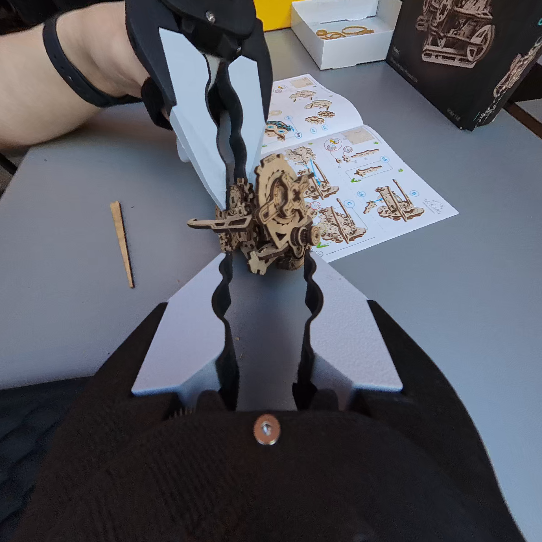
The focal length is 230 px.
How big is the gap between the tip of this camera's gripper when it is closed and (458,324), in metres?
0.141

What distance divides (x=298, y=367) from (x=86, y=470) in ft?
0.384

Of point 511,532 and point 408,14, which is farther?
point 408,14

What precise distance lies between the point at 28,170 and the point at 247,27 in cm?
28.6

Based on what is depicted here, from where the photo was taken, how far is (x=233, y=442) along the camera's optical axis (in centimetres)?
4.8

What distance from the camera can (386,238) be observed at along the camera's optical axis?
19.3cm

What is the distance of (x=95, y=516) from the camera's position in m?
0.039

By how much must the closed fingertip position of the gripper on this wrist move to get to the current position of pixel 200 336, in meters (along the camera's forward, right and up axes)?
(-0.076, -0.022, -0.035)

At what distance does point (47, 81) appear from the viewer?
0.711ft

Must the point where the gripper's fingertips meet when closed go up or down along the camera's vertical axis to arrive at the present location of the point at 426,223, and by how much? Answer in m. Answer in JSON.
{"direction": "up", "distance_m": 0.028}

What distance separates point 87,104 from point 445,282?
0.377m

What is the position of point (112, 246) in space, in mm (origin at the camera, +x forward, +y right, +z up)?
(203, -141, 22)

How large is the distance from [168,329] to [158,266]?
12.8cm

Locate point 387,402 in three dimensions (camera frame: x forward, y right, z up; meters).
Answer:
(0.059, 0.030, -0.034)

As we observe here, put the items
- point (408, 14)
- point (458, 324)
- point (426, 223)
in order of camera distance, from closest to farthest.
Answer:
point (458, 324)
point (426, 223)
point (408, 14)

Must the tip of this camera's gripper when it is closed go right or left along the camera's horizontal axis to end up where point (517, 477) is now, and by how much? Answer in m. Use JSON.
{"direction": "right", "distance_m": 0.130}

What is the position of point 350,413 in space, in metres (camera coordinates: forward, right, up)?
(0.053, 0.018, -0.033)

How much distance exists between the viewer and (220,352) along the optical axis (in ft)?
0.235

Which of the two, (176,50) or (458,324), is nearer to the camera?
(176,50)

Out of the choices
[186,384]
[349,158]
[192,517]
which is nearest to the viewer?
[192,517]

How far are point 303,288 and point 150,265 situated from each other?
12.9 cm

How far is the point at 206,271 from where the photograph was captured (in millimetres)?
111

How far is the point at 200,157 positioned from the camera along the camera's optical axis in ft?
0.476

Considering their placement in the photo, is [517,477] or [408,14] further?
[408,14]

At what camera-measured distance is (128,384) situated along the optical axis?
0.207 ft

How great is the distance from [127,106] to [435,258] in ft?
1.393

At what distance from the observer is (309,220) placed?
0.150m
